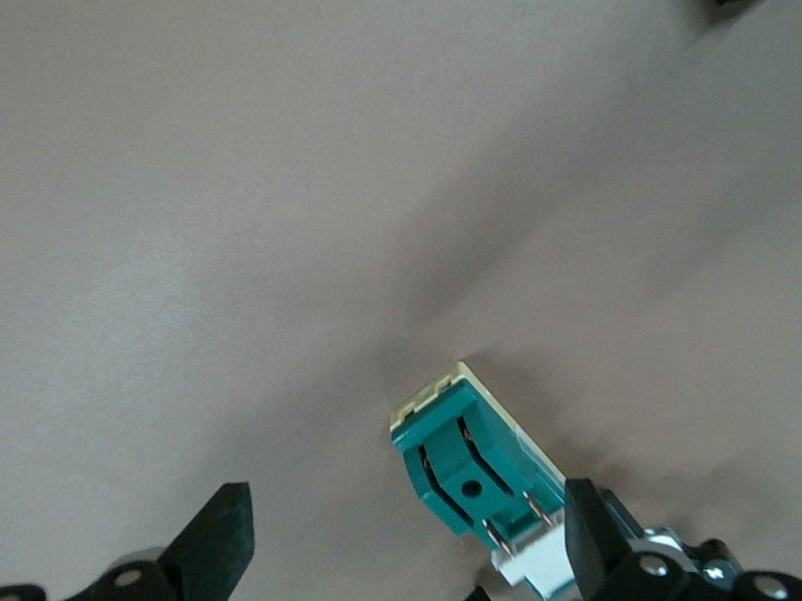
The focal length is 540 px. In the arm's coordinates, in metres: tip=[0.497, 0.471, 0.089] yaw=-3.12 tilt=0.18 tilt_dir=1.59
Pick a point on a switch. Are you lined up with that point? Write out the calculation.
Switch: at (476, 466)
Where the gripper would land: (419, 367)
Gap right in the picture ≈ 0.024 m
Gap up in the picture ≈ -0.023 m
Picture right, in the arm's axes = (cos(yaw), sin(yaw)) = (cos(-3.12), sin(-3.12)) = (-1.000, -0.022)
Picture up, in the arm's axes = (-sin(yaw), cos(yaw)) = (0.022, -1.000)
Move = gap right * picture right + gap up * picture up = 0.024 * (-1.000, -0.022) + (-0.023) * (0.022, -1.000) = (-0.025, 0.022) m
New position = tip + move = (0.497, 0.471) + (-0.025, 0.022) = (0.472, 0.493) m
Distance to move = sqrt((-0.025)^2 + 0.022^2) = 0.033 m
Lined up (within 0.02 m)? 0.033 >= 0.02, so no
